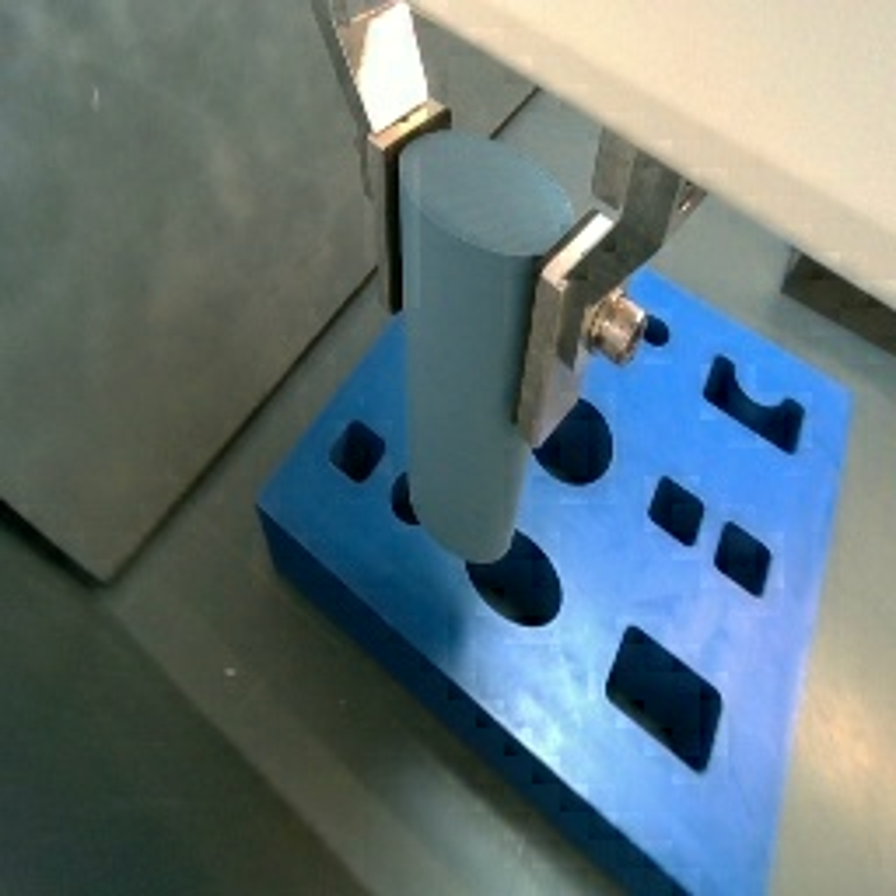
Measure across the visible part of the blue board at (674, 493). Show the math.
Actual span ≈ 24.4 cm
Edge pixels: (465, 740), (789, 358)
Apparent span = √((789 - 465)² + (740 - 358)²) = 501 px
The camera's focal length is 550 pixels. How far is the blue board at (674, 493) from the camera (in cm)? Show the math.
Distance = focal length · actual span / apparent span = 550 · 24.4 / 501 = 26.8 cm
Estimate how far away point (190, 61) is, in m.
0.300
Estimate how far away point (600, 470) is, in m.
0.297
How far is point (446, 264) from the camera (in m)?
0.118
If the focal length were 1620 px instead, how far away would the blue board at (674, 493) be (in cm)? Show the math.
Distance = focal length · actual span / apparent span = 1620 · 24.4 / 501 = 78.9 cm
